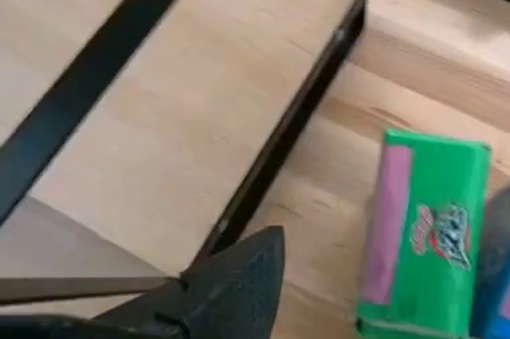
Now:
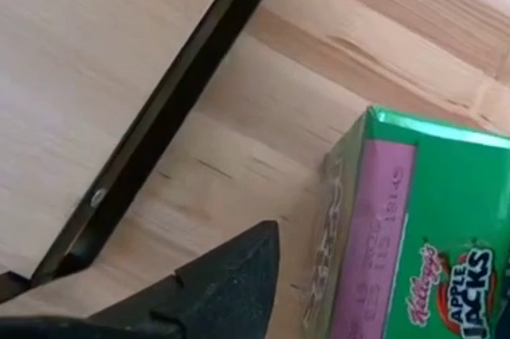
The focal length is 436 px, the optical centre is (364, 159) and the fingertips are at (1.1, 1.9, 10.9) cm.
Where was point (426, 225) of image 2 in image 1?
[421, 194]
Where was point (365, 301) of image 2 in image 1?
[385, 241]
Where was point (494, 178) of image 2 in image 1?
[463, 165]
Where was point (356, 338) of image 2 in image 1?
[381, 265]
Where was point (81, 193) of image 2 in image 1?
[214, 221]
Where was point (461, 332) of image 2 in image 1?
[447, 258]
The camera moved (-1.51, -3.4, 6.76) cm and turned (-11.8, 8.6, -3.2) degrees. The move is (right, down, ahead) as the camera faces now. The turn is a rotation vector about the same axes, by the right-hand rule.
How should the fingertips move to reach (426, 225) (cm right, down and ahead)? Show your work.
Same point in image 1: (421, 194)
Lens distortion: small
Corrected for the turn = (421, 194) rotated by (11.8, -8.6, 3.2) degrees = (356, 105)
Disparity in y = 105 − 225 = -120 px
Pixels from centre = 105 − 159 = -54 px
Depth = (focal length × move down − pixels from centre × move ahead) / disparity = (436 × (-3.4) − (-54) × 6.76) / (-120) = (-1482.4 − (-365.04)) / (-120) = -1117.36 / (-120) = 9.3 cm
Right of the camera = (x − centre x) × depth / focal length = (426 − 364) × 9.3 / 436 = 1.3 cm
Down from the camera = (y − centre y) × depth / focal length = (225 − 159) × 9.3 / 436 = 1.4 cm
From the fingertips = (right, down, depth) − fingertips = (1.3, 1.4, 9.3) − (1.1, 1.9, 10.9) = (0.2, -0.5, -1.6) cm
Between the fingers? yes
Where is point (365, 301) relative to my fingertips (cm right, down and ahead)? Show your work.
Same point in image 1: (385, 241)
Lens distortion: small
Corrected for the turn = (385, 241) rotated by (11.8, -8.6, 3.2) degrees = (317, 150)
Disparity in y = 150 − 301 = -151 px
Pixels from centre = 150 − 159 = -9 px
Depth = (focal length × move down − pixels from centre × move ahead) / disparity = (436 × (-3.4) − (-9) × 6.76) / (-151) = (-1482.4 − (-60.84)) / (-151) = -1421.56 / (-151) = 9.4 cm
Right of the camera = (x − centre x) × depth / focal length = (365 − 364) × 9.4 / 436 = 0.0 cm
Down from the camera = (y − centre y) × depth / focal length = (301 − 159) × 9.4 / 436 = 3.1 cm
From the fingertips = (right, down, depth) − fingertips = (0.0, 3.1, 9.4) − (1.1, 1.9, 10.9) = (-1.1, 1.2, -1.5) cm
Between the fingers? yes
